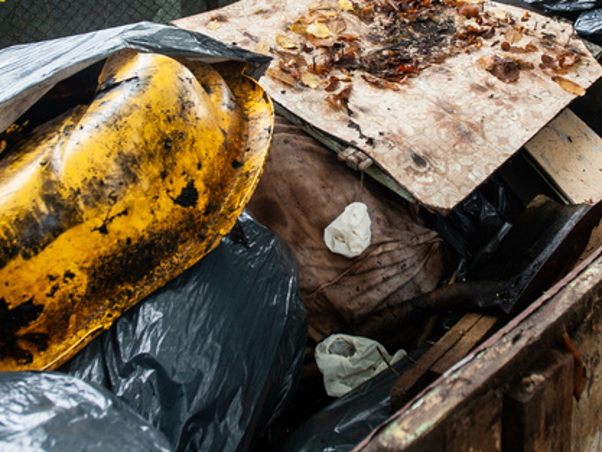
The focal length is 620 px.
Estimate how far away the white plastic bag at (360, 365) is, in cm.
158.0
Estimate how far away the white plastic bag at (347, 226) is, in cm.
181.7
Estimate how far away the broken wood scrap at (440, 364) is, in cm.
138.9
